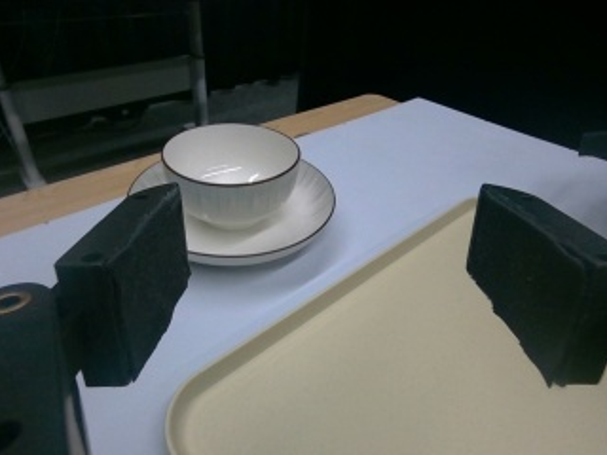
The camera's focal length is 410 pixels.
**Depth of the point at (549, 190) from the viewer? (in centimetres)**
48.2

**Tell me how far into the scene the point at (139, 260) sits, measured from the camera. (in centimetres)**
7.9

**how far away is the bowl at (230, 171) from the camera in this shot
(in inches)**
16.5

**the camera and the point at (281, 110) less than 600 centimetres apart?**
Yes

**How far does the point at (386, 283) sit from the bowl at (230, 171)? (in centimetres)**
19.4

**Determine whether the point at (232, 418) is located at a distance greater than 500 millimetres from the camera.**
No

